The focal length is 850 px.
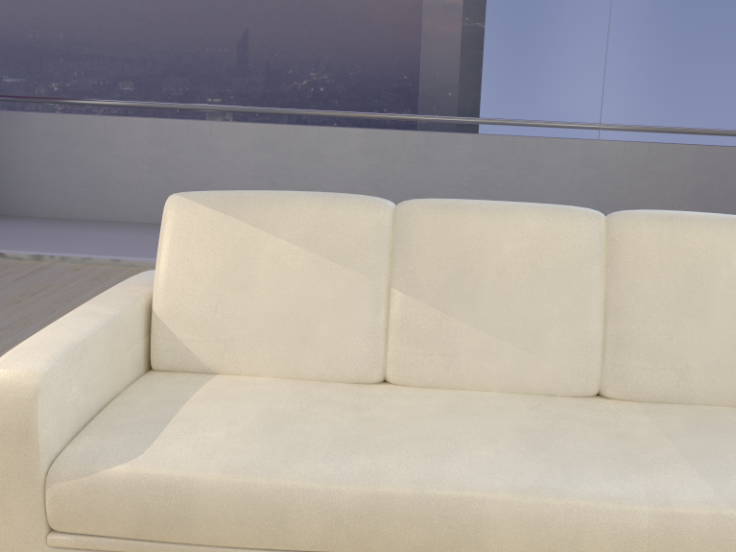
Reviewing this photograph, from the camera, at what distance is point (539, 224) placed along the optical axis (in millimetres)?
2247

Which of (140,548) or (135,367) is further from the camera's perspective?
(135,367)

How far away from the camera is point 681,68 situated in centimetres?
445

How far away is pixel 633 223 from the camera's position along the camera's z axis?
2.24 m

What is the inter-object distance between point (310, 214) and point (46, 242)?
3633mm

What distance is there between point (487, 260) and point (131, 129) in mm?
4366

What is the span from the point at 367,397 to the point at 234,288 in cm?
46

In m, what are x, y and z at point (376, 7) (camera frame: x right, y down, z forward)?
(0.11, -3.33, 10.52)

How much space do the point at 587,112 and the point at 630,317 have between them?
8.60 feet

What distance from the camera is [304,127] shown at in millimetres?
5869

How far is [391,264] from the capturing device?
2306 millimetres

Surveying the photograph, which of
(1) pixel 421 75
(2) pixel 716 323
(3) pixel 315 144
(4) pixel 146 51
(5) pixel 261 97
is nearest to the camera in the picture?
(2) pixel 716 323

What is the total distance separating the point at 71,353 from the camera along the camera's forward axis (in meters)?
1.93

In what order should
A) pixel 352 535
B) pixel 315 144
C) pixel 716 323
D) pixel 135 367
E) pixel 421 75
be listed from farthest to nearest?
pixel 315 144, pixel 421 75, pixel 135 367, pixel 716 323, pixel 352 535

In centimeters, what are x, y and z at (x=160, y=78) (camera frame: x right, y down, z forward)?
(-222, -213, 927)

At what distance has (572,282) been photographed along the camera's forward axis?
221 centimetres

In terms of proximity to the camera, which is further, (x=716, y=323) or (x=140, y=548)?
(x=716, y=323)

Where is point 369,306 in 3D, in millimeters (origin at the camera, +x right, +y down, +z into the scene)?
(6, 82, 2269)

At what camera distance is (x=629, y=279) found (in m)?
2.21

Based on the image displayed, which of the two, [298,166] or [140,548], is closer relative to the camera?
[140,548]

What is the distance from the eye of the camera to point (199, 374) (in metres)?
2.32

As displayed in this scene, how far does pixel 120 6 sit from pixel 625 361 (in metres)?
8.00

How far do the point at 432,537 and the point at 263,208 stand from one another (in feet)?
3.32
